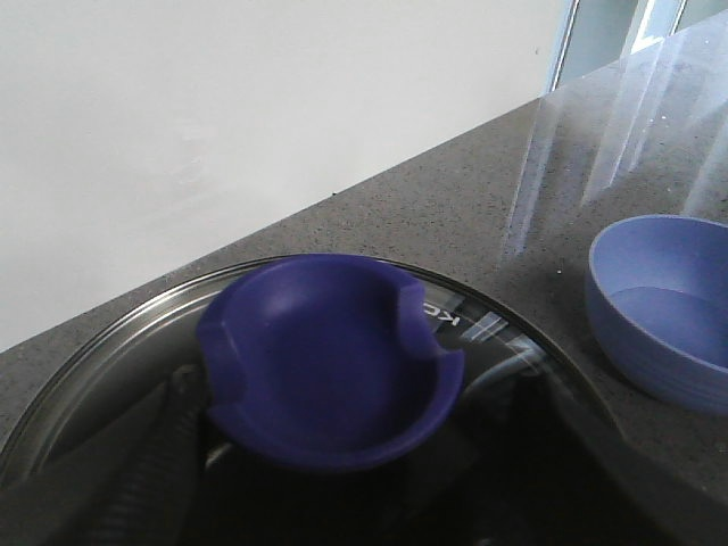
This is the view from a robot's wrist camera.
> How big is the gap between the gripper tips and the bowl @ [658, 266] in centimetres? Don't use digits.
thirty-five centimetres
